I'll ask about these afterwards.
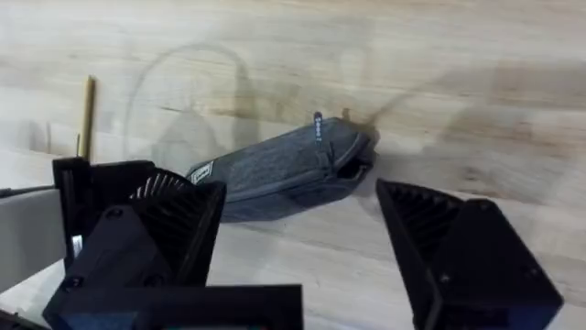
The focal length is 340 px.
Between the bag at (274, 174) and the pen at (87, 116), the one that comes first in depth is the bag.
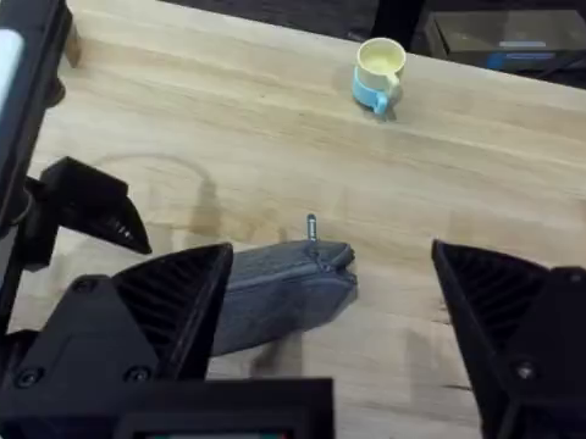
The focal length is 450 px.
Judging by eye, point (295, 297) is 376 millimetres from the camera.
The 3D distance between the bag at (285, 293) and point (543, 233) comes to 325 millimetres.
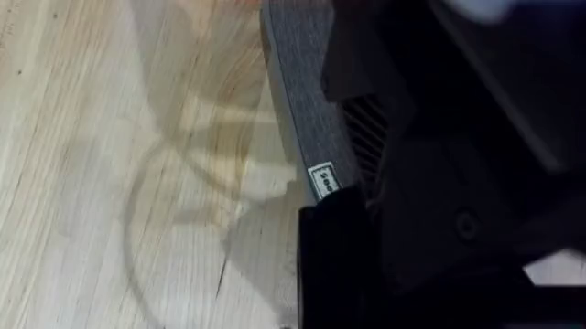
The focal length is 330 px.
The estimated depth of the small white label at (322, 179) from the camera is 221 millimetres.
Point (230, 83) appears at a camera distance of 270 millimetres.
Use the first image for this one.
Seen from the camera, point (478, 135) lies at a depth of 335 millimetres.
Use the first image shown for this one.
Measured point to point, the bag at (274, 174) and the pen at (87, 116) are 325 millimetres apart.
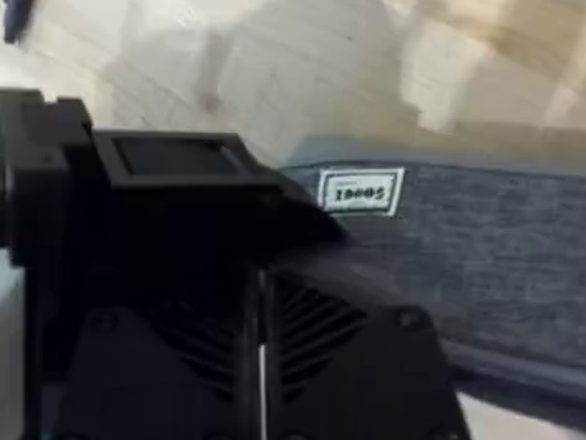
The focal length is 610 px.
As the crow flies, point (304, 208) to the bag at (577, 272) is 93 millimetres.
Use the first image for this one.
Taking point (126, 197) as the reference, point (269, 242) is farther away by 109 millimetres.
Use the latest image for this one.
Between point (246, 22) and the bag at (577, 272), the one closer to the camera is the bag at (577, 272).
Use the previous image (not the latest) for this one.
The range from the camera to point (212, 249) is 259 millimetres.
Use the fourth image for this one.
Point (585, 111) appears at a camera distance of 247 millimetres.
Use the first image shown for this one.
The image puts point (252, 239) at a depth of 421 millimetres.
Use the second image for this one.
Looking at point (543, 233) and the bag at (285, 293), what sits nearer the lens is the bag at (285, 293).
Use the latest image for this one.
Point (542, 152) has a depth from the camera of 257 millimetres.
